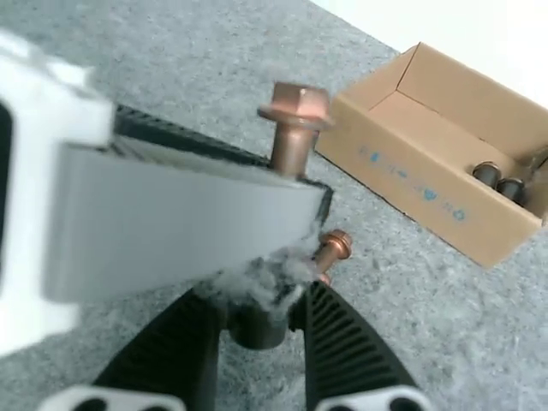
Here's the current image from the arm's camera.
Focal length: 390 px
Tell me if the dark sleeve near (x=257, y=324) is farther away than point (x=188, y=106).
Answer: no
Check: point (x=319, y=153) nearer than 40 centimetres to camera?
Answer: yes
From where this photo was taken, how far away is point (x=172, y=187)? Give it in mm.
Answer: Its depth is about 56 millimetres.
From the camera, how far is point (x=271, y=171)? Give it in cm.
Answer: It's about 9.8 centimetres away.
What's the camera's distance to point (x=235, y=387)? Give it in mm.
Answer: Roughly 177 millimetres.
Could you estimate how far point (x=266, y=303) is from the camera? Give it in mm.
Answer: Point (x=266, y=303) sits about 107 millimetres away.
